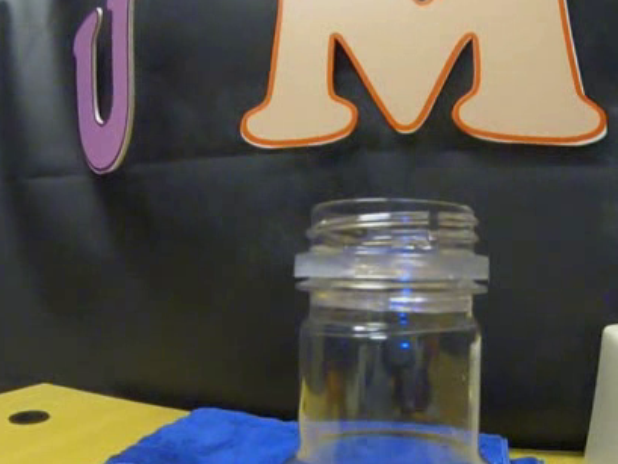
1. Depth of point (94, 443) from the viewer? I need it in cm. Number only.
44.5
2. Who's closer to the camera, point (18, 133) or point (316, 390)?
point (316, 390)
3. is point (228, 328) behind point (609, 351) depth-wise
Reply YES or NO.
YES
